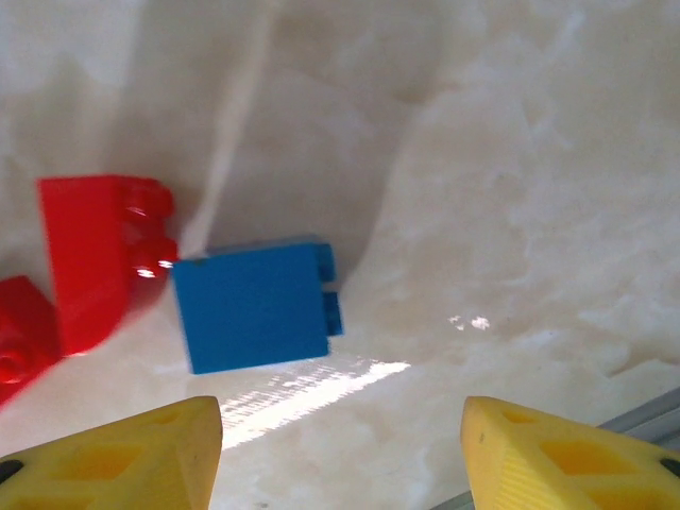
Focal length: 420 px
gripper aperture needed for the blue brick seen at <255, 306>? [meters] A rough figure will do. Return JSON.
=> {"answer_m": 0.03}
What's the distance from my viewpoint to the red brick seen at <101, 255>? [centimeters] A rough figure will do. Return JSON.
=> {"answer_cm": 11}
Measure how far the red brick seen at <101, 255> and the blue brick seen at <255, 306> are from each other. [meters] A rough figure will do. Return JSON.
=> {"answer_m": 0.04}
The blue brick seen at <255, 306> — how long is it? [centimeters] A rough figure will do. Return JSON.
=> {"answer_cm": 4}
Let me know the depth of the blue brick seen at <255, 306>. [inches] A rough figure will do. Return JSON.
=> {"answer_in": 4}
